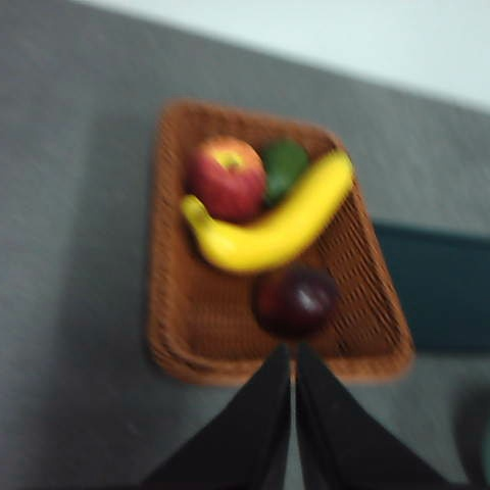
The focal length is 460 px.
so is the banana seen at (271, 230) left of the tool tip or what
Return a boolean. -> True
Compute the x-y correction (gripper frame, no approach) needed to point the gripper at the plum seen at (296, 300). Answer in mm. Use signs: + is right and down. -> [1, 85]
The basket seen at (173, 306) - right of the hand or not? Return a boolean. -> False
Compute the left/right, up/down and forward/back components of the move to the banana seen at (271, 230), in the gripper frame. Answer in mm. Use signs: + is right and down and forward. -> [-20, 55, 269]
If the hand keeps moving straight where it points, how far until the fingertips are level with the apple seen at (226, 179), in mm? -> 275
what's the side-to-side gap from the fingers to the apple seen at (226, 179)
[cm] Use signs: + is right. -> -5.7
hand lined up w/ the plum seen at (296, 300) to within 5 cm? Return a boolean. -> False
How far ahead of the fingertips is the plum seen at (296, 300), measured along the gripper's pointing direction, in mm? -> 198
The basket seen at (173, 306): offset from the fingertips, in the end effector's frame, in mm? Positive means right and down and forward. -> [-82, 77, 172]
